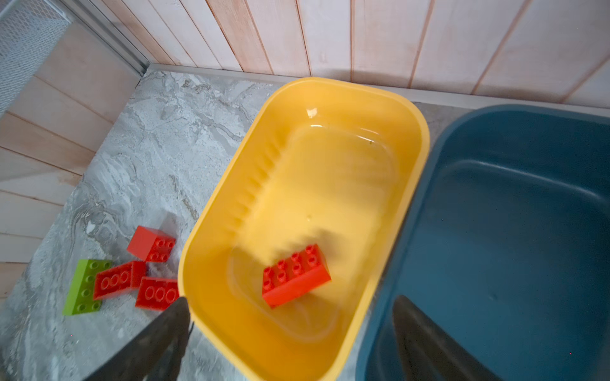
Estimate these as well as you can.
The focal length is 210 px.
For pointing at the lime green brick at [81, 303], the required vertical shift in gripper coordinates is down.
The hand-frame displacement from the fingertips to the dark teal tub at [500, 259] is 17cm right, 4cm down and 7cm forward.
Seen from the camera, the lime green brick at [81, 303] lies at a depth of 28cm.
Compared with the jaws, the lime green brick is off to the left.
